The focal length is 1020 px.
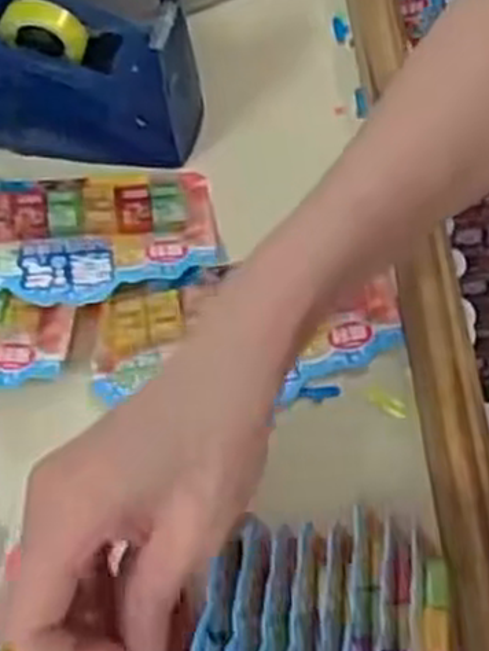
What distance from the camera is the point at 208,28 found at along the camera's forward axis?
1.845ft

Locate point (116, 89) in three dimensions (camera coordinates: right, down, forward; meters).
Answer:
(-0.065, -0.120, 0.508)

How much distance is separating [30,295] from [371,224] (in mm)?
190

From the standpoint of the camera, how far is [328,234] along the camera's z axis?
352 millimetres

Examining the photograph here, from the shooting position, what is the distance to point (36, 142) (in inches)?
21.27

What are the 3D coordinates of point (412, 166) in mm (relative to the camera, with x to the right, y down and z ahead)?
(60, -57, 359)

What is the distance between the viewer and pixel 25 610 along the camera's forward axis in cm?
31.9

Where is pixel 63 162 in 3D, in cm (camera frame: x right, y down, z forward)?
(-9.6, -8.7, 53.7)

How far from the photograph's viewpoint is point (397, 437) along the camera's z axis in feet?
1.504

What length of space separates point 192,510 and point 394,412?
0.154m

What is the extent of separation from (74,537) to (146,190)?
0.233 meters

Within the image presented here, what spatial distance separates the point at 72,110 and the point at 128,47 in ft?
0.154

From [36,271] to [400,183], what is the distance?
0.667 feet

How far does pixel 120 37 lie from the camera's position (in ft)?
1.634

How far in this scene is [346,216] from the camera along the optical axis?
355 mm

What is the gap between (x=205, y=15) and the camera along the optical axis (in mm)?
567

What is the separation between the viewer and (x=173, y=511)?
0.334 m

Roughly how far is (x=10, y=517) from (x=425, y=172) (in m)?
0.236
